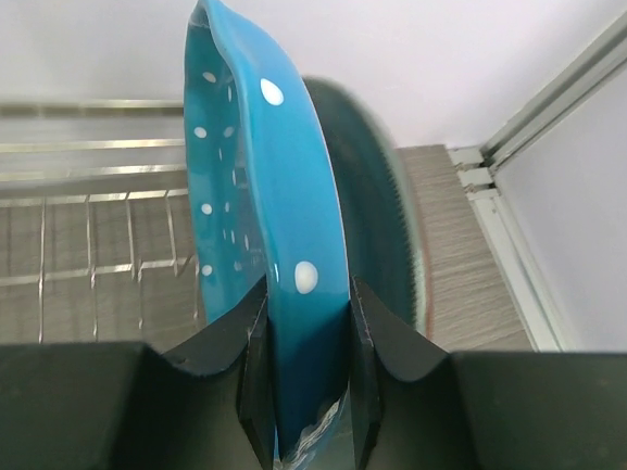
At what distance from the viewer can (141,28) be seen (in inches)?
9.75

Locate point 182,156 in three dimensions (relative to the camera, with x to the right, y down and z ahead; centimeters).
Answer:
(-11.0, -6.5, 35.8)

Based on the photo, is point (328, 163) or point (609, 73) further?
point (609, 73)

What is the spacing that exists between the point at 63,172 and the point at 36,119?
0.07 metres

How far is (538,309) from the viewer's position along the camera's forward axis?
1.511 ft

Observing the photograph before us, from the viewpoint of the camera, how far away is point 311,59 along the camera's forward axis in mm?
311

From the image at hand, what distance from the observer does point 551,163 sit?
0.48 meters

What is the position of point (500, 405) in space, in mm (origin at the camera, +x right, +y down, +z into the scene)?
(14, 13, 32)

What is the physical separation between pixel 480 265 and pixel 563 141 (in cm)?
17.0

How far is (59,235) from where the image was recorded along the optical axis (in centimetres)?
33.8

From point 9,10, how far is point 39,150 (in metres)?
0.11

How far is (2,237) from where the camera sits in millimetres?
326

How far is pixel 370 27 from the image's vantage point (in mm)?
299

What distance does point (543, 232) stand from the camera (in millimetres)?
500

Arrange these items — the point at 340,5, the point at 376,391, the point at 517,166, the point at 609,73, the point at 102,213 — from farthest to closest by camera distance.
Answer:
the point at 517,166 > the point at 609,73 > the point at 102,213 > the point at 340,5 > the point at 376,391

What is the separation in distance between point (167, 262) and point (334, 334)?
0.912 feet

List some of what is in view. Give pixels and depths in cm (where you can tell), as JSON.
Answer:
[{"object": "dark teal plate", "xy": [385, 221], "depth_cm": 16.6}, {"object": "silver wire dish rack", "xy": [72, 221]}]
